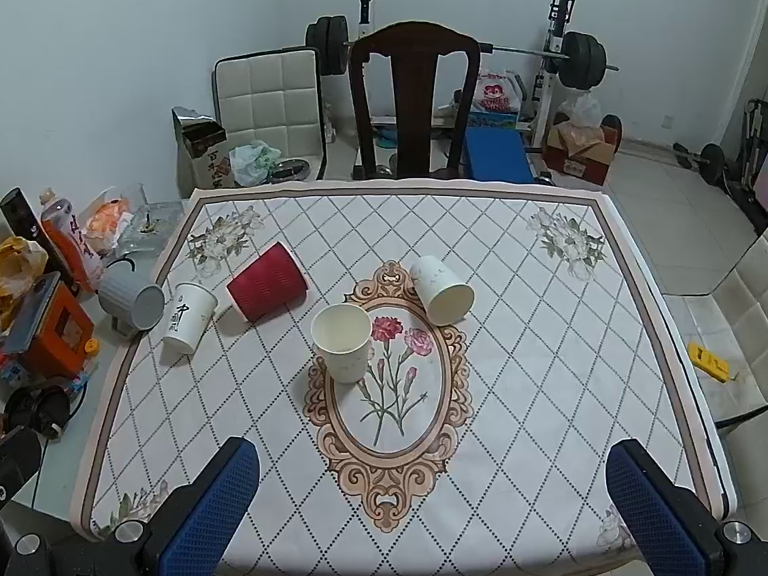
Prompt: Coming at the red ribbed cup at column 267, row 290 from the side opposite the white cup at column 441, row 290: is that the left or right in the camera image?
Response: left

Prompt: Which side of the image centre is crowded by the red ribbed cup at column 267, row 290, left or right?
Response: left

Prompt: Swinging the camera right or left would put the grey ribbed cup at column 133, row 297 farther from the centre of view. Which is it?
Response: right

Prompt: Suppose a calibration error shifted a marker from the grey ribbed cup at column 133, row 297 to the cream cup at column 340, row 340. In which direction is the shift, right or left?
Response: right

